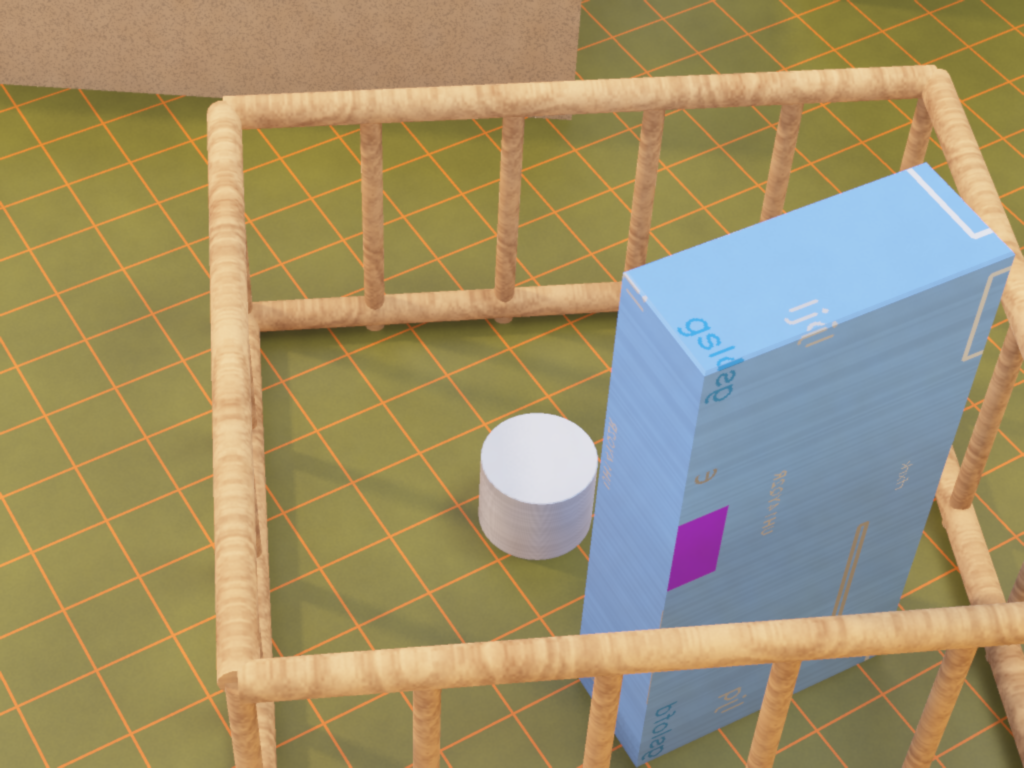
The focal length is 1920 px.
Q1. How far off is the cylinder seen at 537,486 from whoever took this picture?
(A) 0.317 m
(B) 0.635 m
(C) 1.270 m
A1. B

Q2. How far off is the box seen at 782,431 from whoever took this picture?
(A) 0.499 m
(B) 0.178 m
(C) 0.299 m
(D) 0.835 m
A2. A

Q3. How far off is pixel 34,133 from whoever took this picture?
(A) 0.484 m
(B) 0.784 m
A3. B

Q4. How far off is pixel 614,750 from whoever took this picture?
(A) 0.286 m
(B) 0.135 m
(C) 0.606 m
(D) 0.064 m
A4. C

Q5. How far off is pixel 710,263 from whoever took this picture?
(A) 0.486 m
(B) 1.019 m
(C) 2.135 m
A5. A

